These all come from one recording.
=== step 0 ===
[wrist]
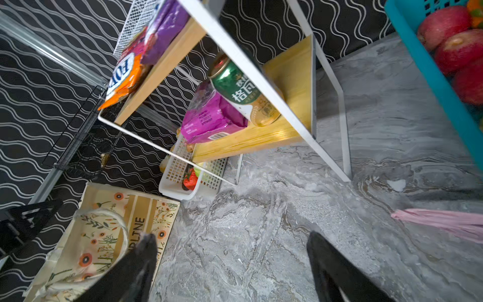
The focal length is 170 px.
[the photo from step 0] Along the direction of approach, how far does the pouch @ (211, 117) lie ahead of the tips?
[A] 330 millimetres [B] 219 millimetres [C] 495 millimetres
[B] 219 millimetres
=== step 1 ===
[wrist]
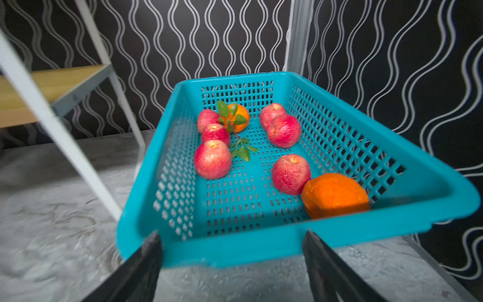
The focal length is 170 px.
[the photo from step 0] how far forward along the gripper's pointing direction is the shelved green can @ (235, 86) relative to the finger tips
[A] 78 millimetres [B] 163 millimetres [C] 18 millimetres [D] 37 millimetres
[B] 163 millimetres
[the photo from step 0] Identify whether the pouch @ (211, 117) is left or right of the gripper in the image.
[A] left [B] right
[A] left
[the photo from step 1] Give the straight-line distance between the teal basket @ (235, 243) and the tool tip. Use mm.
13 millimetres
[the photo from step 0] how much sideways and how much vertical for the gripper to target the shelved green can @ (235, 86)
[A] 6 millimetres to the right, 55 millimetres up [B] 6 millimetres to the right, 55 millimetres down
[A] 6 millimetres to the right, 55 millimetres up
